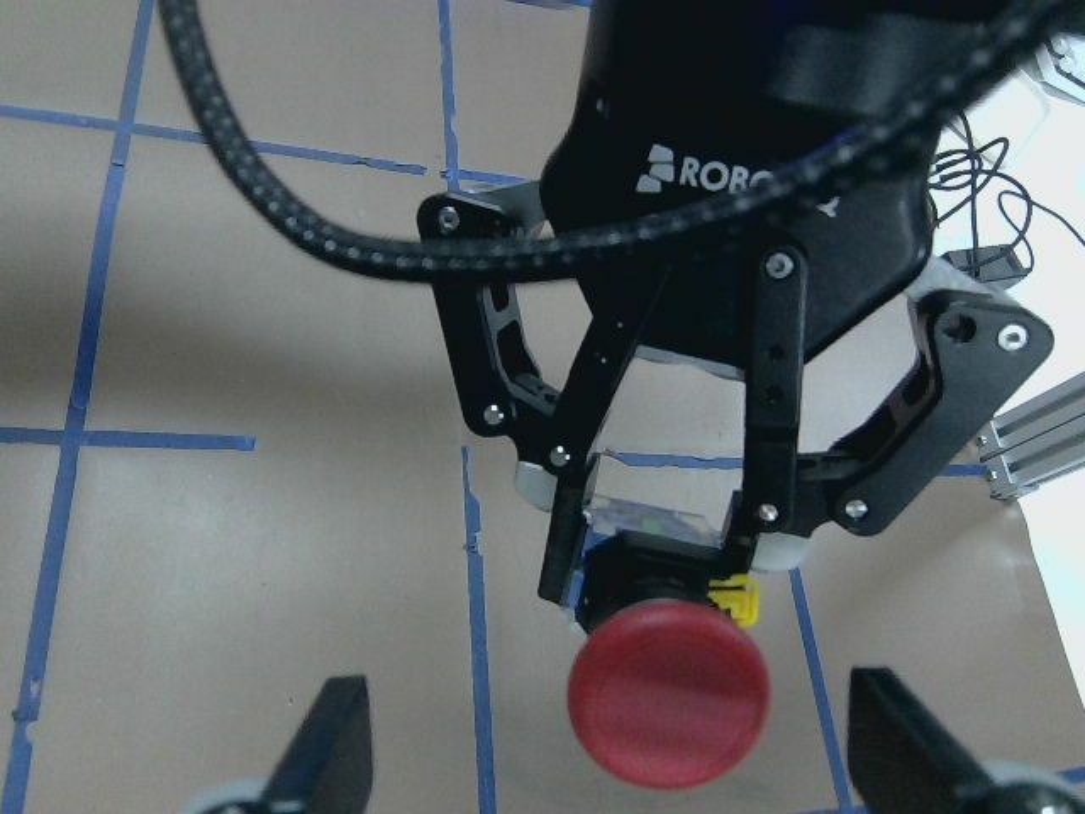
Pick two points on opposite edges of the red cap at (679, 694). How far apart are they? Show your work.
Real span ≈ 3.9 cm
Endpoints: (567, 694), (770, 694)
Span in the image = 770 - 567 = 203 px
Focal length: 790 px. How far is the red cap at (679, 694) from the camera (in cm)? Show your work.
Distance = focal length · real span / span in the image = 790 · 3.9 / 203 = 15.2 cm
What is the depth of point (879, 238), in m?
0.160
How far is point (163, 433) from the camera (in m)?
0.481
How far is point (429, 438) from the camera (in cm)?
53.4
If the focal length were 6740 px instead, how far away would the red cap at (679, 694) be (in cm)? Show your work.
Distance = focal length · real span / span in the image = 6740 · 3.9 / 203 = 129.5 cm
